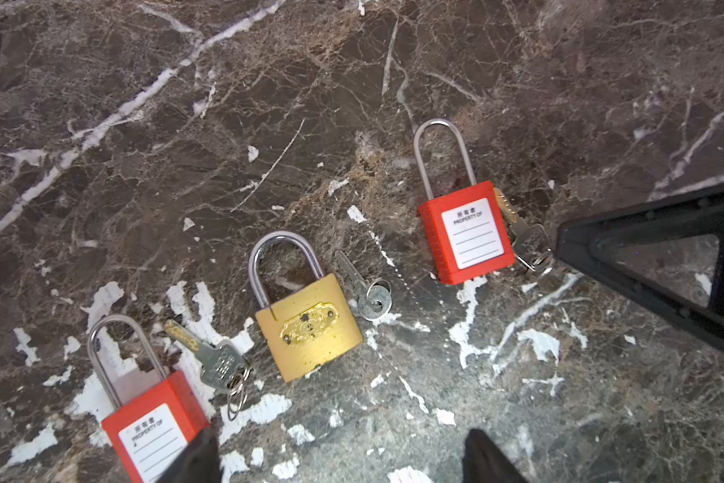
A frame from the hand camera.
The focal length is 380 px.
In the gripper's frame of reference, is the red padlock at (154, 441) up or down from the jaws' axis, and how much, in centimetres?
The gripper should go 8.4cm down.
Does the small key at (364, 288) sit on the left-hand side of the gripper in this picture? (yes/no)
No
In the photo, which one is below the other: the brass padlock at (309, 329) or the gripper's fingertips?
In the photo, the gripper's fingertips are below the brass padlock at (309, 329).
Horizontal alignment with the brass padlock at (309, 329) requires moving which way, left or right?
Left, that's it.
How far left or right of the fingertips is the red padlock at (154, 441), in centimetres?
Approximately 9.0cm left.
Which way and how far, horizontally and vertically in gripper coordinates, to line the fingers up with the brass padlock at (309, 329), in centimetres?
Go 1.3cm left and 4.4cm down.
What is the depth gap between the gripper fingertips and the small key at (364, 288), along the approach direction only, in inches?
It's 4.8in.
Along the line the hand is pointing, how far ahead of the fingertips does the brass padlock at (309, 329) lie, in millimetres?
Looks like 97mm.
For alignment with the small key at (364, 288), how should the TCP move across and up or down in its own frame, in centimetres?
Shift 1.8cm right and 3.8cm down.
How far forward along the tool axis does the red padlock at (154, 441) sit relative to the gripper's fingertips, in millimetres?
66mm.
